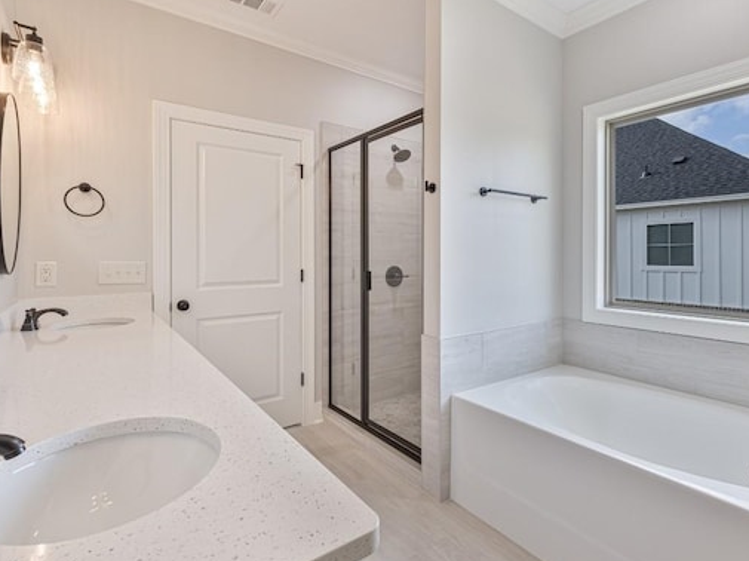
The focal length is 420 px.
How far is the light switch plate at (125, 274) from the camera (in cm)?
224.2
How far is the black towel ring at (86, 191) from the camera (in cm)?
214.3
